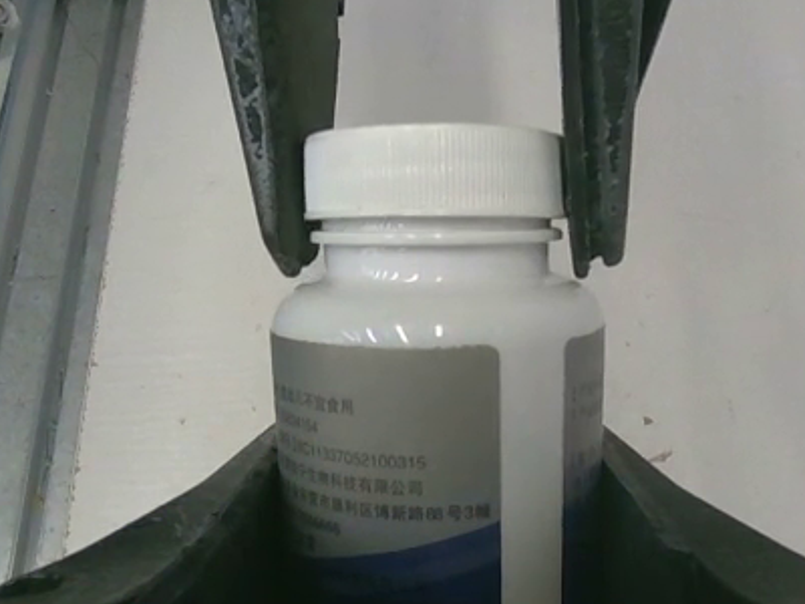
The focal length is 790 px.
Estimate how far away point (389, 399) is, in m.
0.100
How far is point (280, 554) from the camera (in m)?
0.122
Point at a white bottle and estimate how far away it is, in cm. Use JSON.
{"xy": [441, 365], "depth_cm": 9.8}
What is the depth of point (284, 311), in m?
0.112
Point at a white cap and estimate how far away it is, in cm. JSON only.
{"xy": [423, 168], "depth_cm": 10.0}
